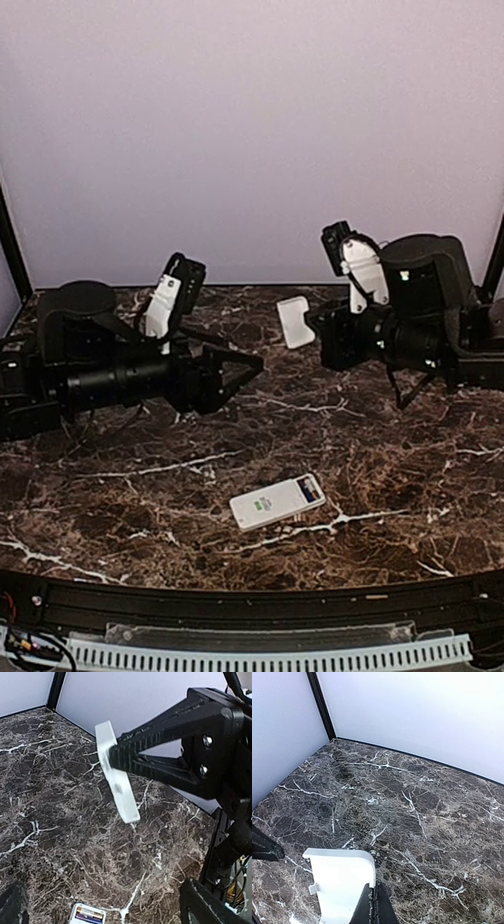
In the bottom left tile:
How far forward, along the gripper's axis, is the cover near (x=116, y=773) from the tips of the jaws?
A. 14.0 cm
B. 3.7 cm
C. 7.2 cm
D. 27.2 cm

C.

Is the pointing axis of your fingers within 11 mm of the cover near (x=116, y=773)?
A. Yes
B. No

B.

